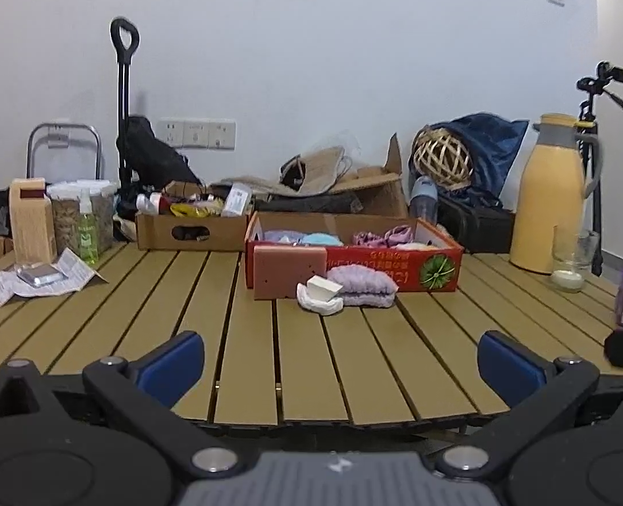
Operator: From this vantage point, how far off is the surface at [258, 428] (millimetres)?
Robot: 327 mm.
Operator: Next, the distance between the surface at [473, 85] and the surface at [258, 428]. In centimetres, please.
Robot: 135.2 cm.
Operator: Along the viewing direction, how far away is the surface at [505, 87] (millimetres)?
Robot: 1320 mm.
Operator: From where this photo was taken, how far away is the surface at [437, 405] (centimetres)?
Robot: 35.9 cm.
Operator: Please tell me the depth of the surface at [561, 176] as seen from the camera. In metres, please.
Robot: 0.683 m.
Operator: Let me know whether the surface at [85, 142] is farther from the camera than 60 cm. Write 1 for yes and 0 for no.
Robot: 1
